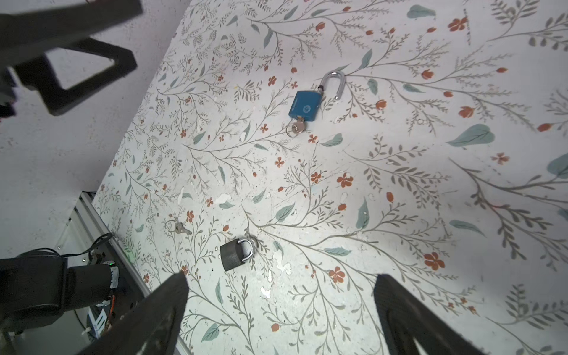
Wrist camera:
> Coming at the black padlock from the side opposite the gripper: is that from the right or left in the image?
left
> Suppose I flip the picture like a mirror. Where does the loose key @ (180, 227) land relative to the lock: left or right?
right
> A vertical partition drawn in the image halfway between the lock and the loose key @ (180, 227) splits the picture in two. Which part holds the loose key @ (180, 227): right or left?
left
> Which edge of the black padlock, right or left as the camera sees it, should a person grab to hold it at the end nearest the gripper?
right
